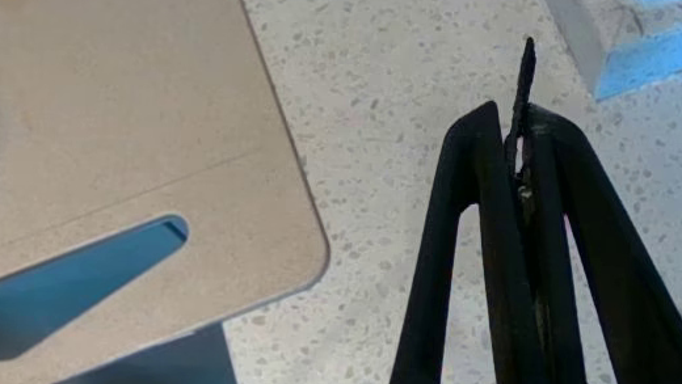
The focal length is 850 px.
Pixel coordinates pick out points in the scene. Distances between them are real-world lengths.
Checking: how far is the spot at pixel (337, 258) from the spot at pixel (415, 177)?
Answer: approximately 0.045 meters
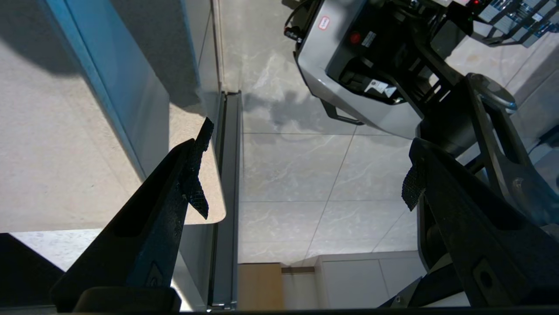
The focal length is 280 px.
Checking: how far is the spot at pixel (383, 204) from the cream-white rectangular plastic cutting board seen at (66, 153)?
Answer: approximately 1.659 meters
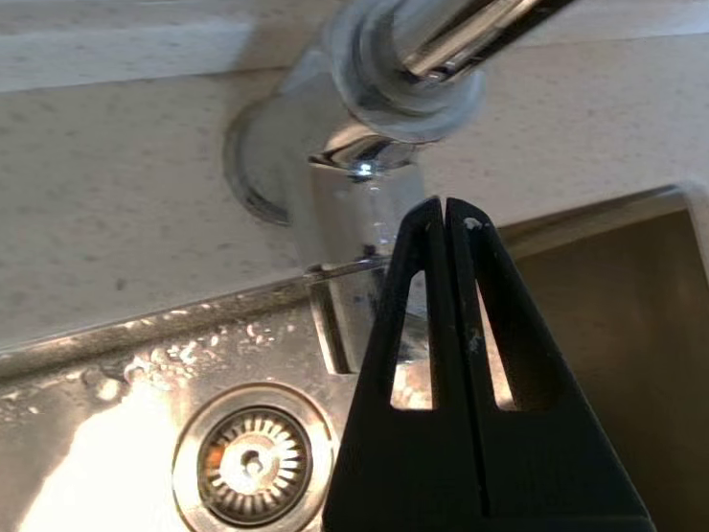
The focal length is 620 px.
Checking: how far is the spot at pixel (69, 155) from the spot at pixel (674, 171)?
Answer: approximately 0.337 meters
